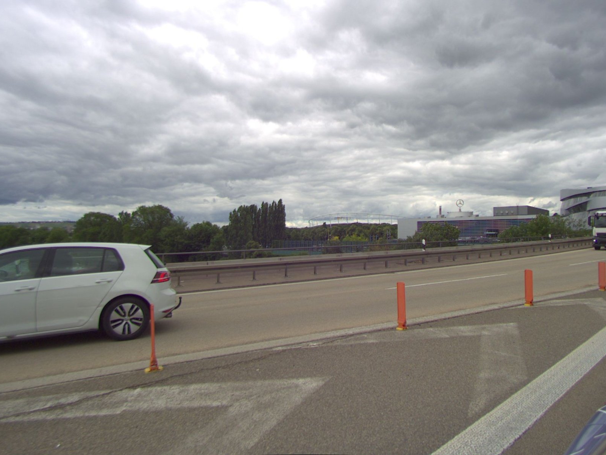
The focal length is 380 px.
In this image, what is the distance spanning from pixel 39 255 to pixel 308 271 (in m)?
11.0

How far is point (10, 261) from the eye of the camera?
5126mm

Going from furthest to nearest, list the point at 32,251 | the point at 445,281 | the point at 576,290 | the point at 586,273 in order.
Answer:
1. the point at 586,273
2. the point at 445,281
3. the point at 576,290
4. the point at 32,251

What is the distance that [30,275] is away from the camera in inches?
218

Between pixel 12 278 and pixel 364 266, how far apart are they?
45.5ft

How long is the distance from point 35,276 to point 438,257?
1928cm

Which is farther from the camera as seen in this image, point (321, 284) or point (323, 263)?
point (323, 263)

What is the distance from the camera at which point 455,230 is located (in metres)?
76.2

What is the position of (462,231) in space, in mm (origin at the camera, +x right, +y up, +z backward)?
(32336, -746, -75768)

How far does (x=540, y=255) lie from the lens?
74.8ft

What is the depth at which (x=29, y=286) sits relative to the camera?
507 centimetres

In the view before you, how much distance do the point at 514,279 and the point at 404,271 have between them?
15.6 ft

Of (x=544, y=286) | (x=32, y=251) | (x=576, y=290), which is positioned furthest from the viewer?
(x=544, y=286)

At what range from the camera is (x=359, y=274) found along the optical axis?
15187 mm

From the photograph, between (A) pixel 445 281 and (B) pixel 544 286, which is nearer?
(B) pixel 544 286

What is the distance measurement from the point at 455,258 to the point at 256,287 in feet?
42.3

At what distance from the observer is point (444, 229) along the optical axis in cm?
7703

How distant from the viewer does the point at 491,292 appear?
8867mm

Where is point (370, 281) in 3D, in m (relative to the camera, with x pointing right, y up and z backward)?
(2.29, -1.72, -12.61)

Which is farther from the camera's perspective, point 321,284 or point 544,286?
point 321,284

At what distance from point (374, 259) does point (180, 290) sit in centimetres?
831

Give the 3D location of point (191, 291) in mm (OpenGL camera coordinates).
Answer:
(-3449, -1910, -11695)

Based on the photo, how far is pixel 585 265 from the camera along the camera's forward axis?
15.7m
